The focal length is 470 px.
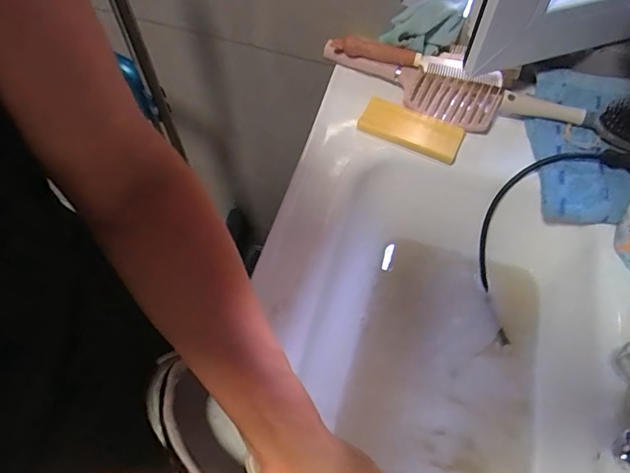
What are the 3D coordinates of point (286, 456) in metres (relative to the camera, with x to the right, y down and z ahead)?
(-0.017, 0.143, 0.311)

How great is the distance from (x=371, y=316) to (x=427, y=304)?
3.17 inches

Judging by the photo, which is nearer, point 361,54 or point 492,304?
point 492,304

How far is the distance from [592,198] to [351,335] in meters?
0.35

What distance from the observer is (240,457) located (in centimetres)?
38.5

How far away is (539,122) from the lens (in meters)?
0.65

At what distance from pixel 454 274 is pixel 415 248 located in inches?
2.57

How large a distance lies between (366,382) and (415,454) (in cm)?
9.6

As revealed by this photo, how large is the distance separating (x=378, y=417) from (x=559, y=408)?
0.666 ft

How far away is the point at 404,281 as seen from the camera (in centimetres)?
63.9

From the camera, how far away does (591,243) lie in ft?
1.91

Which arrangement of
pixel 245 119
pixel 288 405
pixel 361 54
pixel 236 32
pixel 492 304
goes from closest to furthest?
pixel 288 405 → pixel 492 304 → pixel 361 54 → pixel 236 32 → pixel 245 119

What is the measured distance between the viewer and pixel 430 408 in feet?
1.78

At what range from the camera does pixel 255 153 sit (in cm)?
105.9

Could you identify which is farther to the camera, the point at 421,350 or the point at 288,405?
the point at 421,350

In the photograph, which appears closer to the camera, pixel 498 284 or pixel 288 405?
pixel 288 405

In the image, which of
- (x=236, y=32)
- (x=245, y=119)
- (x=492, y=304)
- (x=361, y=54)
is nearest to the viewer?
(x=492, y=304)

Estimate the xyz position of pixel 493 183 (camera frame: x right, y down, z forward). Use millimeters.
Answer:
(246, -72, 627)

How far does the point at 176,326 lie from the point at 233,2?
66.6 cm

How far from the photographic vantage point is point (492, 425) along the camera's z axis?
527mm

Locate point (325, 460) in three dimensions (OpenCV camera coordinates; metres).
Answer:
(0.008, 0.143, 0.304)

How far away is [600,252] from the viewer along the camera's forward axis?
1.883 feet

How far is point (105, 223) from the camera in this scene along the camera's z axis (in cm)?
29.4
